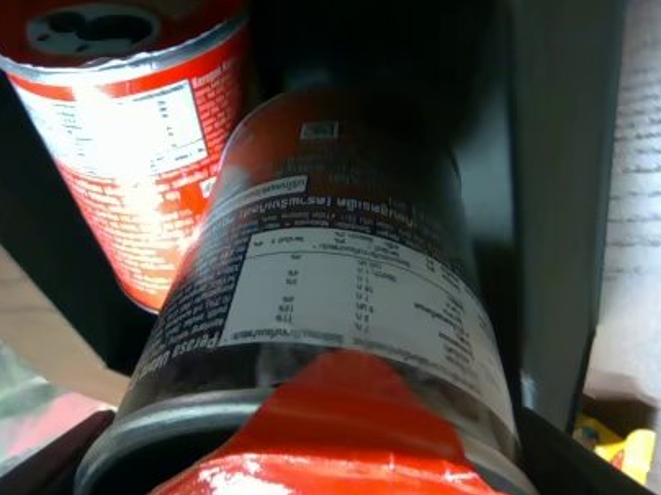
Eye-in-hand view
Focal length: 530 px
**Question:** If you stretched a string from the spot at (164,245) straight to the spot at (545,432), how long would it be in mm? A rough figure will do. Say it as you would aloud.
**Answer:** One hundred nine millimetres

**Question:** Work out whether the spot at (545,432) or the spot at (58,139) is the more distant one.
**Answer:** The spot at (58,139)

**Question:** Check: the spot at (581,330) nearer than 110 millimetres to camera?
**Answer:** No

